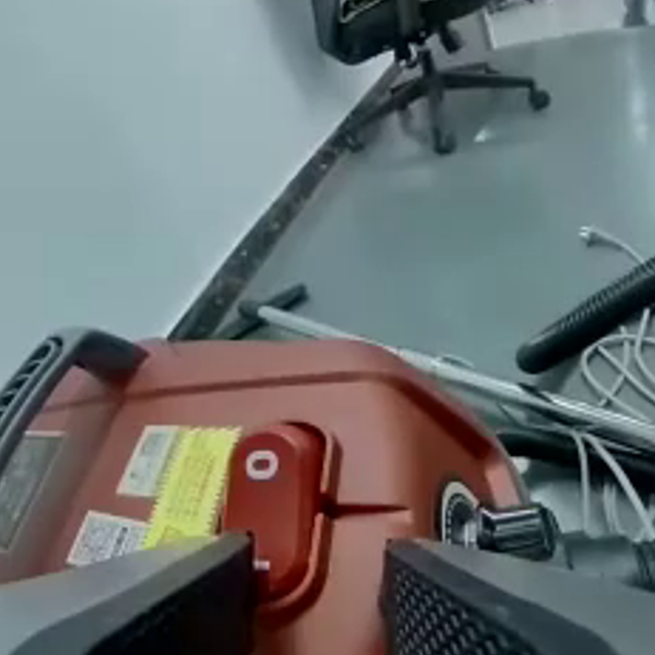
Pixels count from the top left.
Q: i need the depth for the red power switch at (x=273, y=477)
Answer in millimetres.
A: Approximately 124 mm
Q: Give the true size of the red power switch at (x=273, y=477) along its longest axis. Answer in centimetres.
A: Approximately 5.1 cm
